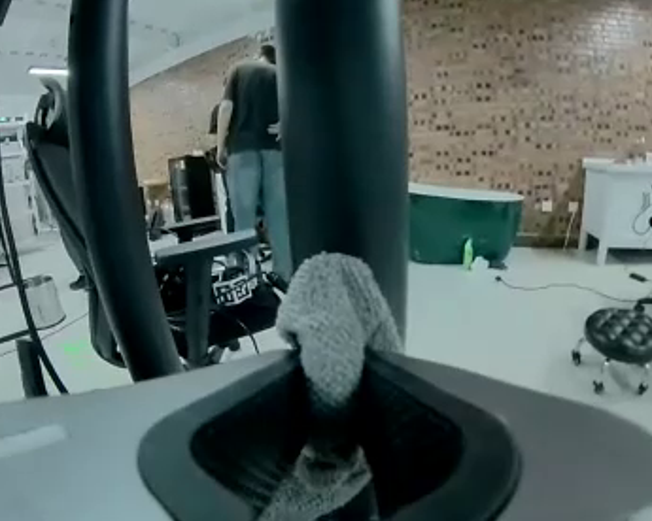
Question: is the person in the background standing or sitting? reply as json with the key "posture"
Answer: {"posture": "standing"}

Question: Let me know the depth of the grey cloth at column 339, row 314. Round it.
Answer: 0.1 metres

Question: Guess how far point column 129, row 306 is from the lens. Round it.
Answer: 0.2 metres

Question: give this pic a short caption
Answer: gripper holding a grey cloth in a workshop

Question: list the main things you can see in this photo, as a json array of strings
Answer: ["grey cloth", "person", "office chair", "green tub", "white cabinet", "black round stool", "brick wall", "metal bin", "cables", "green bottle"]

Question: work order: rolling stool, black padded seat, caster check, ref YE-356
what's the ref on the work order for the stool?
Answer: the ref for the stool is YE-356.

